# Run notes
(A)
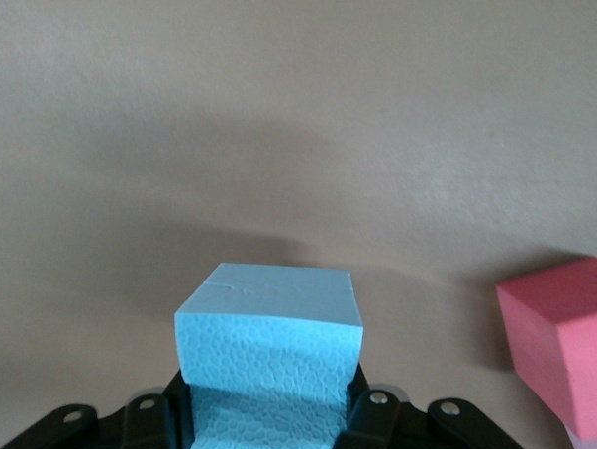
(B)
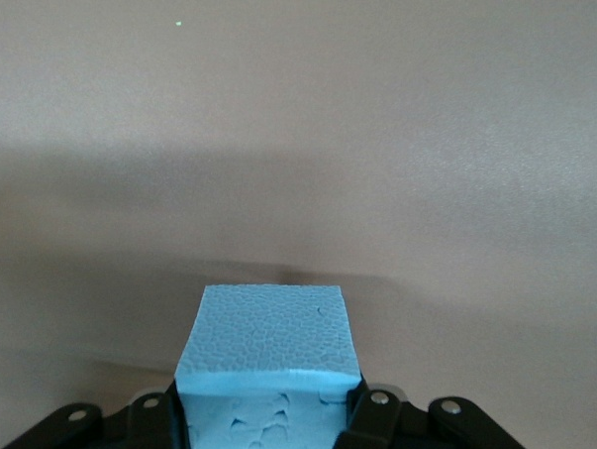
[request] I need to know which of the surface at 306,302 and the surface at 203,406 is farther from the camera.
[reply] The surface at 306,302
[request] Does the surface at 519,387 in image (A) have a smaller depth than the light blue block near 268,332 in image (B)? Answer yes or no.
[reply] No
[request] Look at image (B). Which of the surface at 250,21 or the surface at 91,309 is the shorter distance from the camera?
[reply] The surface at 250,21
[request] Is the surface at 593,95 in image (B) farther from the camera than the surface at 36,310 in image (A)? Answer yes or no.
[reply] No
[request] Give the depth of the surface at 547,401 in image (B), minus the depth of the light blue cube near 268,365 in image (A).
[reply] 0.085 metres
